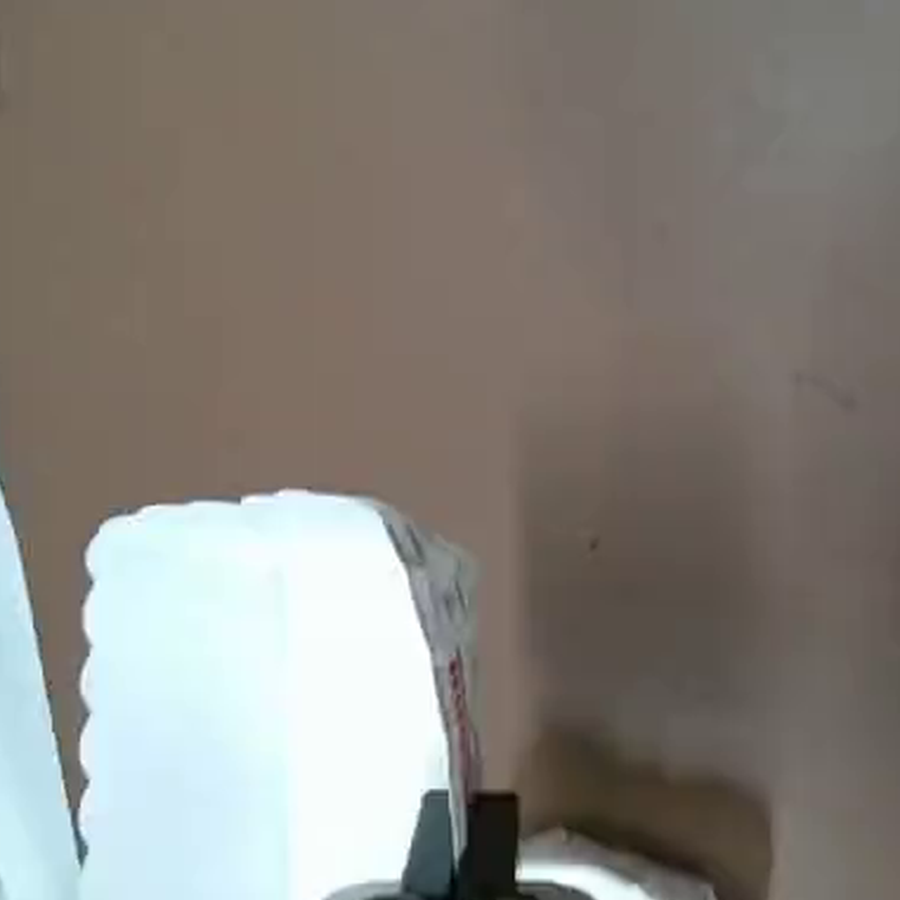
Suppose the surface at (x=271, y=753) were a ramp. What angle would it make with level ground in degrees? 24 deg
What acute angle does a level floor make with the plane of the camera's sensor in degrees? 31 deg
